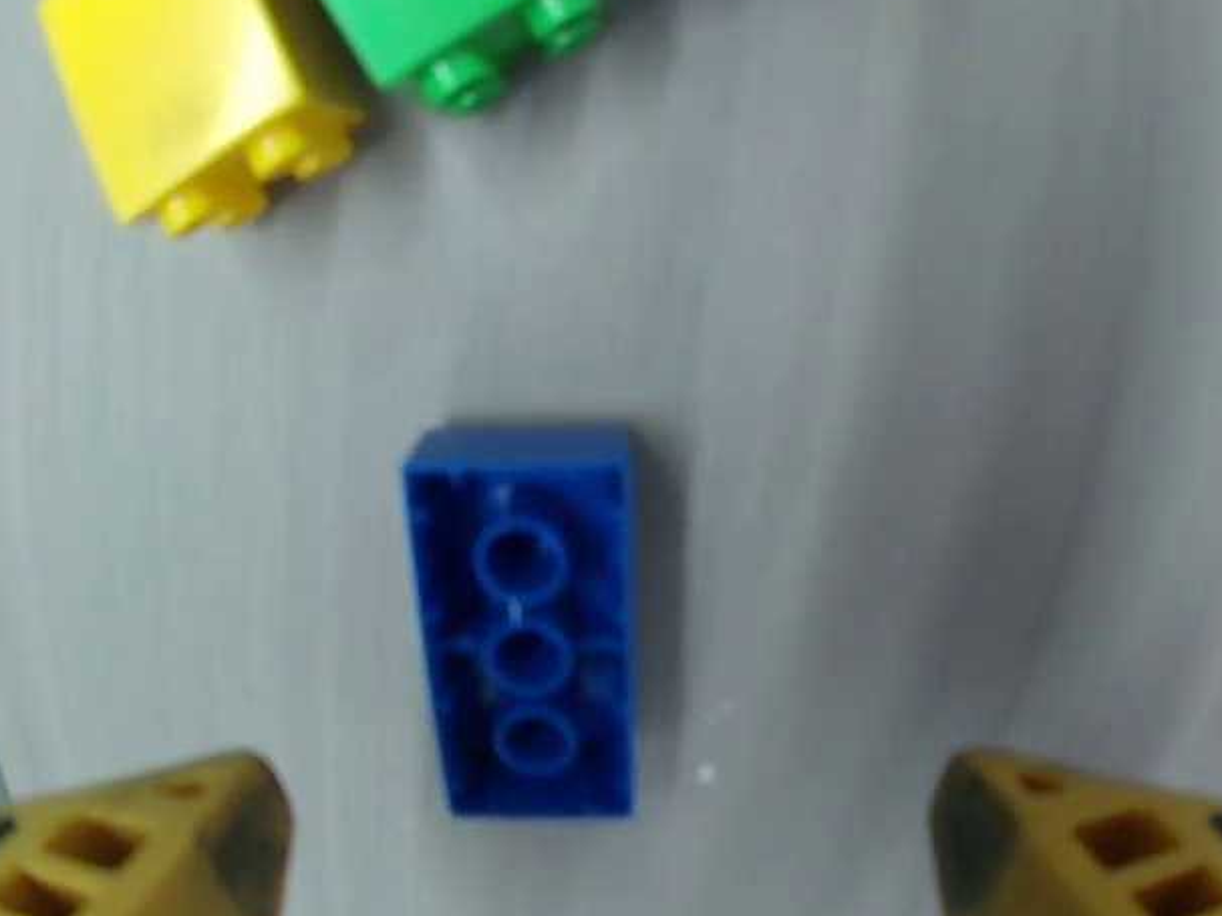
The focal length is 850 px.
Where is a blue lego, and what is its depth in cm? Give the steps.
Location: (518, 512)
Endpoints: (421, 622), (633, 622)
Span in pixels = 633 - 421 = 212 px
Real span ≈ 3.2 cm
Depth = focal length · real span / span in pixels = 850 · 3.2 / 212 = 12.8 cm
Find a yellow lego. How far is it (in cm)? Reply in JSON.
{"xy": [206, 69], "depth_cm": 9.2}
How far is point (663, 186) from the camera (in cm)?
12.9
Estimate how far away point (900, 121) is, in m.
0.127
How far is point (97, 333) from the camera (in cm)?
13.0
